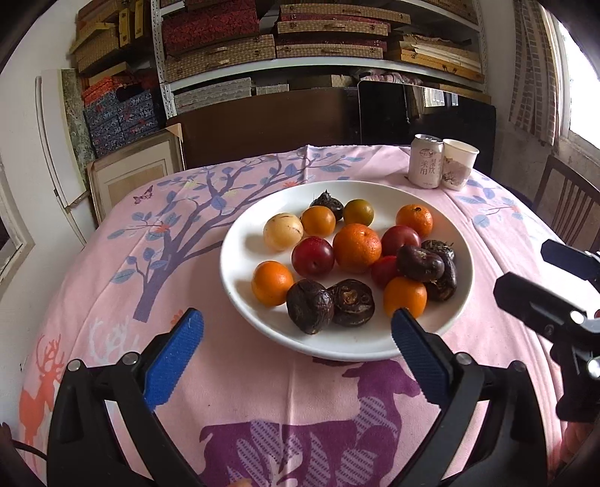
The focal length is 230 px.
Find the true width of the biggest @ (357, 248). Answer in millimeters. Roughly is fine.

45 mm.

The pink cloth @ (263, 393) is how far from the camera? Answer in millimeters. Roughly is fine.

143 mm.

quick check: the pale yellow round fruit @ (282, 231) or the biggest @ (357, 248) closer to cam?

The biggest.

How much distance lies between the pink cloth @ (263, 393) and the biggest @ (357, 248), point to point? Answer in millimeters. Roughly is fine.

141 mm.

